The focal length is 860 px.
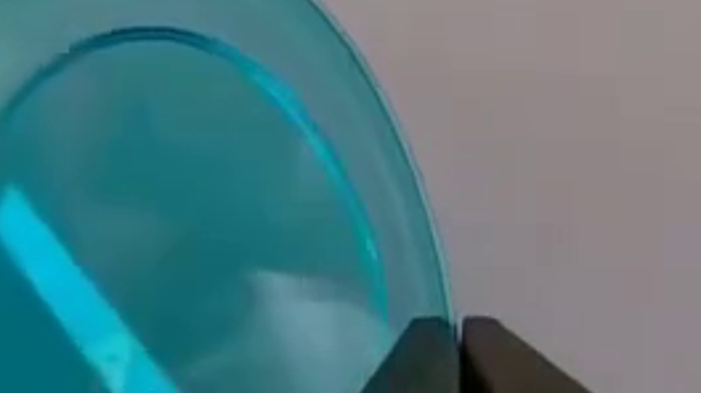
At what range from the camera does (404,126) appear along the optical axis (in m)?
0.217

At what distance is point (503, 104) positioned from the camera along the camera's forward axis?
0.221 meters

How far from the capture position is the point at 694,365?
0.207m

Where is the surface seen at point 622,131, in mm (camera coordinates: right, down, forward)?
(69, -16, 221)

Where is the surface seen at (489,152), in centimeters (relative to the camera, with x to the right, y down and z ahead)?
(3.5, -1.1, 21.7)

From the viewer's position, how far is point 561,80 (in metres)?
0.224

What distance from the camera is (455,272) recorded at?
208 mm

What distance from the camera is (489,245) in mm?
211

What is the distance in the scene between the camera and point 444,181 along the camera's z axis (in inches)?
8.45

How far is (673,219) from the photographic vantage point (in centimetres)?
21.6

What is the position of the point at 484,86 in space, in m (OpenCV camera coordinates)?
(0.034, -0.028, 0.222)

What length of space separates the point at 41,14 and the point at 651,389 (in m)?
0.156

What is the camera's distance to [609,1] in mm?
231
